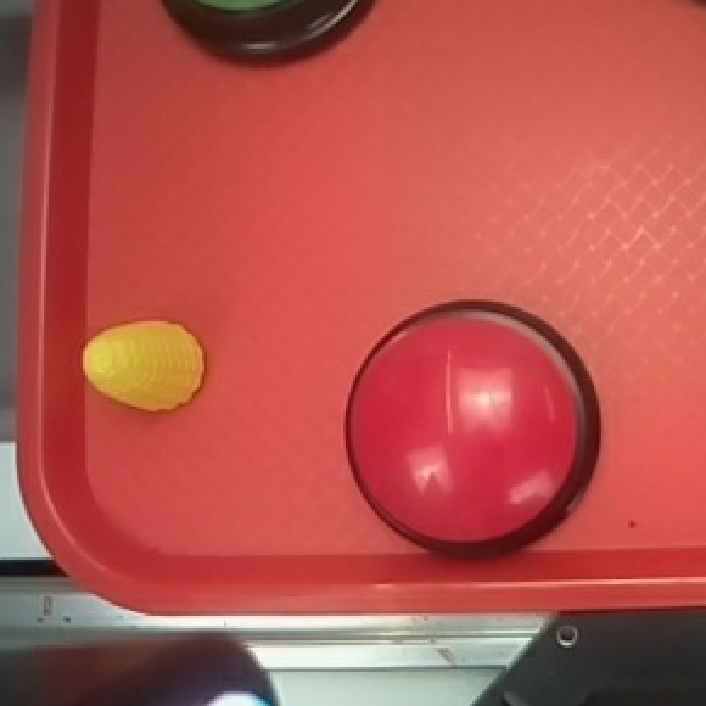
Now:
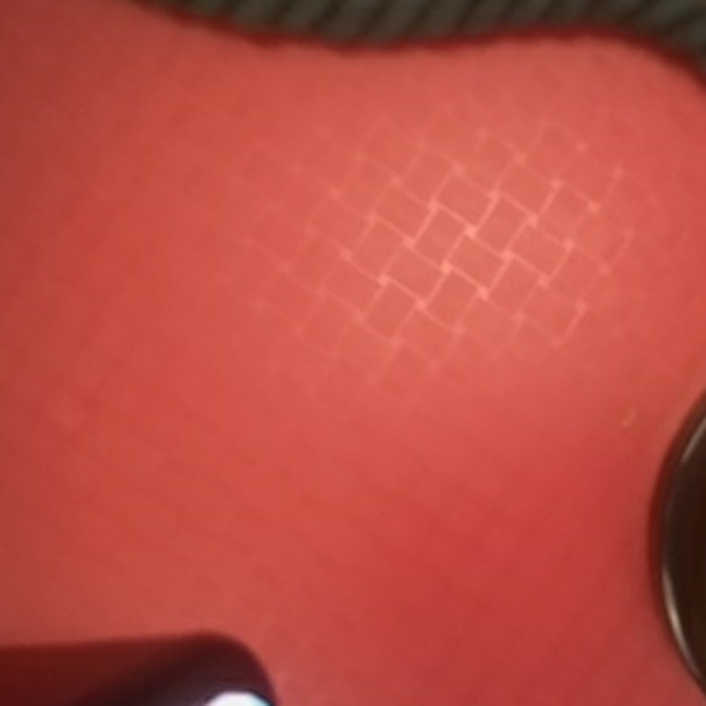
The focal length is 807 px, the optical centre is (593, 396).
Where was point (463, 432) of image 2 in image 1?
out of view
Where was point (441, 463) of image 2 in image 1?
out of view
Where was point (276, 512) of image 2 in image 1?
[689, 243]
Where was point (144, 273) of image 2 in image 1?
[644, 113]
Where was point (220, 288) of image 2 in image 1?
[681, 127]
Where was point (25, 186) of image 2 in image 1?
[590, 60]
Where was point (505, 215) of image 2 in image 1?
out of view
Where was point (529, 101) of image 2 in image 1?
out of view
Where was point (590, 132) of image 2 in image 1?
out of view
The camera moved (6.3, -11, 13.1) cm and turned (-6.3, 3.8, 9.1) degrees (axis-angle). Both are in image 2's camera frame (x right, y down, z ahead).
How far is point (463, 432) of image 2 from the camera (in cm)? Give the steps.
In image 1: out of view, so can't triangulate
Estimated depth ~ 15.1 cm
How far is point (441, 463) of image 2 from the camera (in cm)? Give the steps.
In image 1: out of view, so can't triangulate
Estimated depth ~ 15.1 cm
